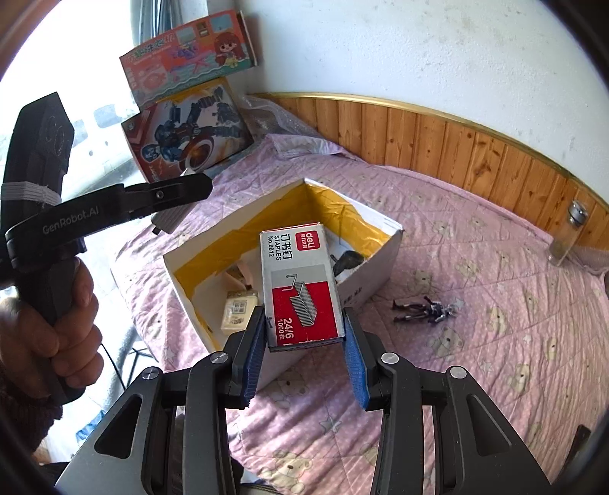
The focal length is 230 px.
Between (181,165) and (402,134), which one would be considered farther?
(181,165)

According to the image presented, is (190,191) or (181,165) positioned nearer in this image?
(190,191)

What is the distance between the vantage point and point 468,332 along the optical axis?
0.987 feet

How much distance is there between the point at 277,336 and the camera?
108mm

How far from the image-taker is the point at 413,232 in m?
0.481

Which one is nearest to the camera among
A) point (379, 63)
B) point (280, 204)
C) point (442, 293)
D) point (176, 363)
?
point (176, 363)

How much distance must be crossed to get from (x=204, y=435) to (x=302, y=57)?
0.931 m

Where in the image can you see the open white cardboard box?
(377, 282)

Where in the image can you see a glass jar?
[567,236]

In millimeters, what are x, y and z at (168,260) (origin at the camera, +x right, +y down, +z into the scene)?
(-213, 13, 332)

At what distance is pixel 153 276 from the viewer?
1.499 ft

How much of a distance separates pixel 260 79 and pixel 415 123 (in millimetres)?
662

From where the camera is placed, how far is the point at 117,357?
642 millimetres

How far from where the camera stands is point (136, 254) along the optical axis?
513 millimetres

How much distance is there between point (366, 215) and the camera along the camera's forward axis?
0.369 metres

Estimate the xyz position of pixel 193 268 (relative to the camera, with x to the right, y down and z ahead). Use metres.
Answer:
(-0.187, 0.027, 0.378)

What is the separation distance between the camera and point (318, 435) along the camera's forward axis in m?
0.233

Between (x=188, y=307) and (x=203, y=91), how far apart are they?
2.692 feet

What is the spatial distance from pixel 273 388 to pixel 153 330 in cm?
25.1
